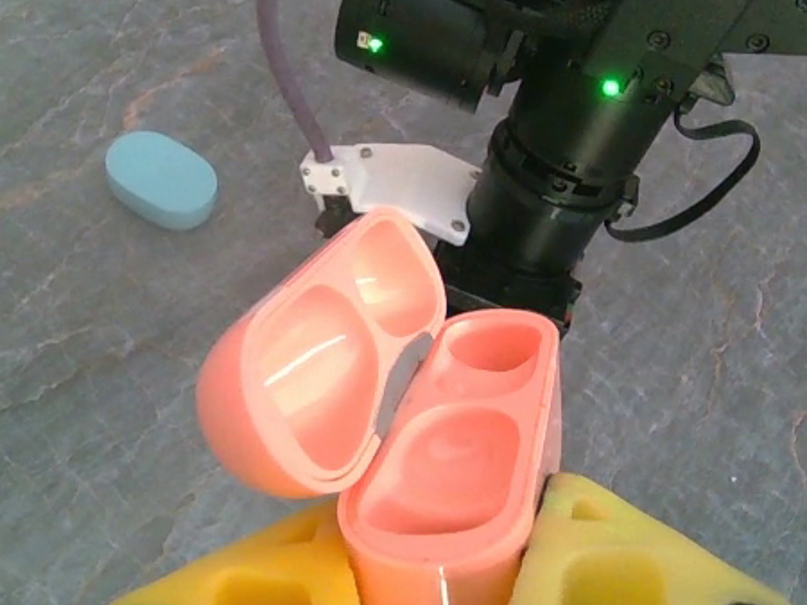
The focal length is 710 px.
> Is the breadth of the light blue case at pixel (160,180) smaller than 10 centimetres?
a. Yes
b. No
a
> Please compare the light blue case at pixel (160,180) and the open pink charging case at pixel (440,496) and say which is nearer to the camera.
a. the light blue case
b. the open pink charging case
b
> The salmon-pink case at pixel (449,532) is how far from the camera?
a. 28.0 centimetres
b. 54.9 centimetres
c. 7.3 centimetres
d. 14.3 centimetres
c
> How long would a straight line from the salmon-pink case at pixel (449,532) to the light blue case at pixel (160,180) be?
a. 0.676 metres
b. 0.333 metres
b
